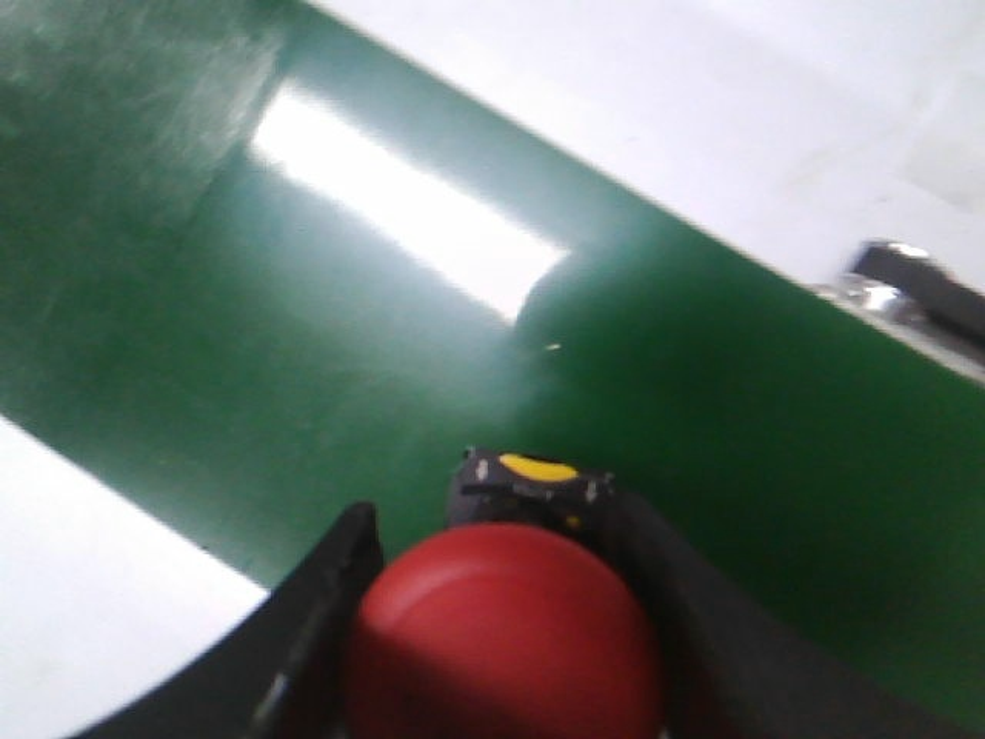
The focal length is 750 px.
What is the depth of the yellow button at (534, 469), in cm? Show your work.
Real span ≈ 1.1 cm
Edges: (501, 462), (575, 478)
Apparent span = √((575 - 501)² + (478 - 462)²) = 76 px
Distance = focal length × real span / apparent span = 750 × 1.1 / 76 = 10.9 cm
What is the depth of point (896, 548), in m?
0.188
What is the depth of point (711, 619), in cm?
7.9
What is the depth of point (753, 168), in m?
0.257
